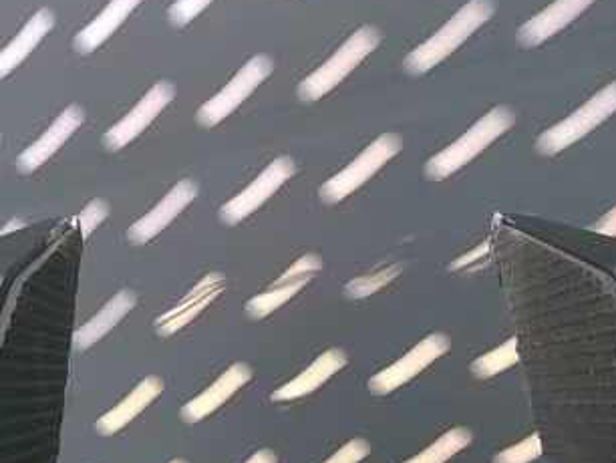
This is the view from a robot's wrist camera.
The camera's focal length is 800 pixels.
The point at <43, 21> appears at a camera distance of 0.159 m.
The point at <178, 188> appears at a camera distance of 0.165 m.
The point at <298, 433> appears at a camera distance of 0.174 m.
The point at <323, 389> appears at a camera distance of 0.170 m.
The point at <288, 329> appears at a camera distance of 0.168 m.
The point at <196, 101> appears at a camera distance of 0.161 m.
